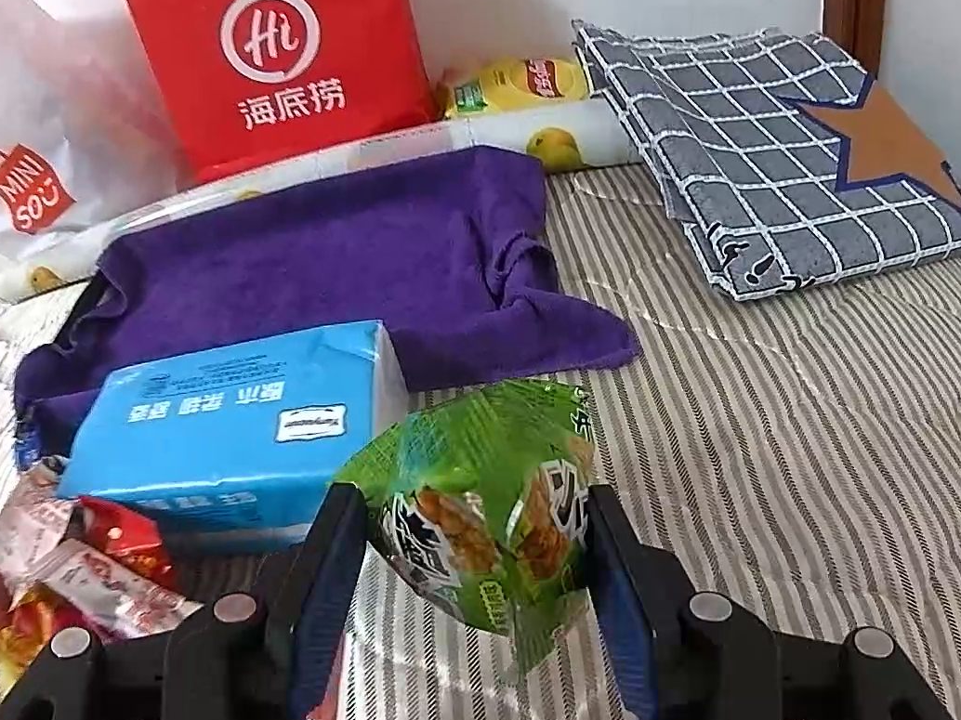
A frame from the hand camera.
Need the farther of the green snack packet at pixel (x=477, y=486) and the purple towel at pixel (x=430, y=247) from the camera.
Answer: the purple towel
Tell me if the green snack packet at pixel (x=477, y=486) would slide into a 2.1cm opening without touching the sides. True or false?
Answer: false
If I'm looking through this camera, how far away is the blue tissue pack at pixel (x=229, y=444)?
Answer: about 20.6cm
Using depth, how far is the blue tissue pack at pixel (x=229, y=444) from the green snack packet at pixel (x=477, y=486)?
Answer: about 14.3cm
